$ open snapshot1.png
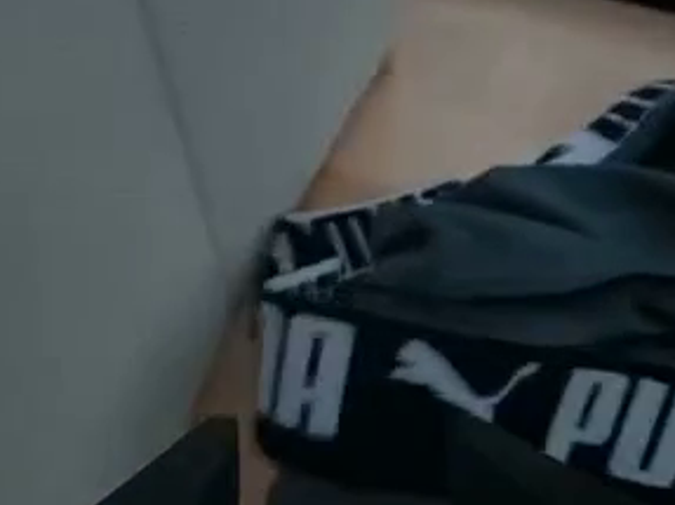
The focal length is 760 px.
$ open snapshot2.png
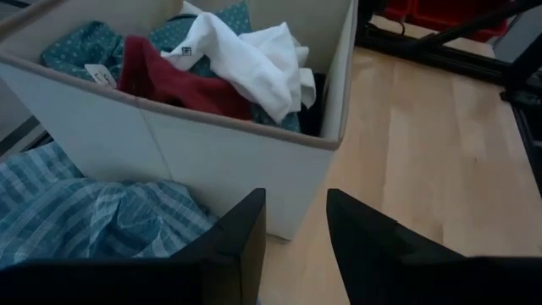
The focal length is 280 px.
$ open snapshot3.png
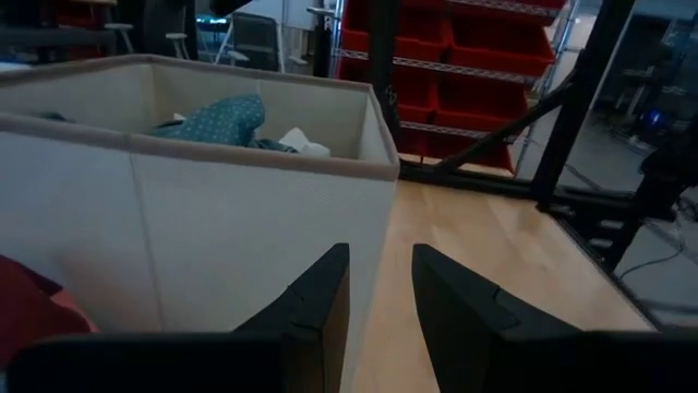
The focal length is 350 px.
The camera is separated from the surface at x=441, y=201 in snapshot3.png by 26.2in.
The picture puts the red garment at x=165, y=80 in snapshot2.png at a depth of 9.0in.
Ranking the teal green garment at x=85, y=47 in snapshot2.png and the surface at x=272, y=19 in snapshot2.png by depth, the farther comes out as the surface at x=272, y=19 in snapshot2.png.
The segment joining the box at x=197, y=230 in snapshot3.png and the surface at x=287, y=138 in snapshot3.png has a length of 8.8in.
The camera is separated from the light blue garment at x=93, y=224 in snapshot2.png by 9.3in.
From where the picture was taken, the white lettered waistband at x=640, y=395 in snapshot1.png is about 6.9in away.
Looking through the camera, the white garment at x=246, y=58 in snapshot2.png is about 9.9in away.
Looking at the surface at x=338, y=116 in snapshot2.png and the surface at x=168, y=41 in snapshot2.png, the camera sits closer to the surface at x=338, y=116 in snapshot2.png.
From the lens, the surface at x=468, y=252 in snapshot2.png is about 14.4in away.
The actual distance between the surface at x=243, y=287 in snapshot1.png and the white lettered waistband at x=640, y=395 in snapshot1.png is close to 5.1in.
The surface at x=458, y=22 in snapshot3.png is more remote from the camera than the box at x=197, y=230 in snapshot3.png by 67.9in.
